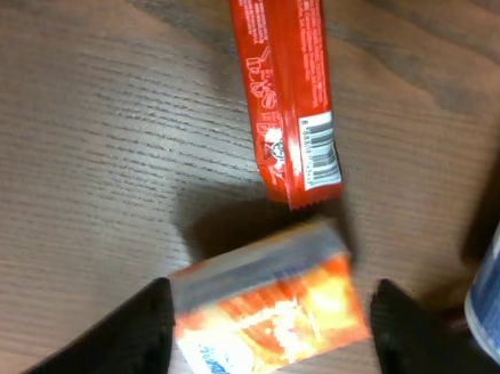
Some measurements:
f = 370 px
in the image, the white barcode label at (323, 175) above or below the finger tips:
above
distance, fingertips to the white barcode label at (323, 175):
6 cm
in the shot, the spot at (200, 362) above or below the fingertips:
below
